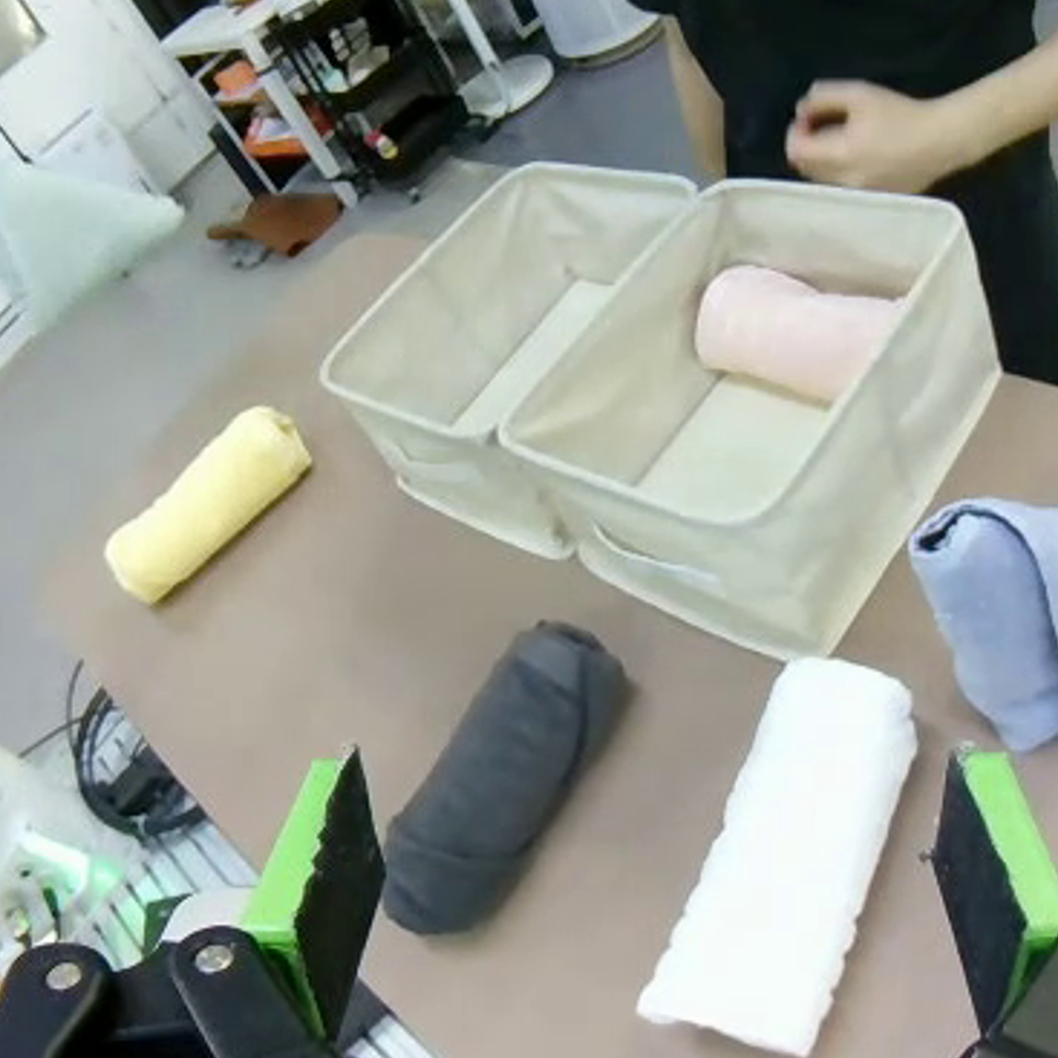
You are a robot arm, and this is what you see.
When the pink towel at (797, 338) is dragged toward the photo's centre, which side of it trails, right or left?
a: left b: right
b: right

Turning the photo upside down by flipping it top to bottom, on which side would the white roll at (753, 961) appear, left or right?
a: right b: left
a: right

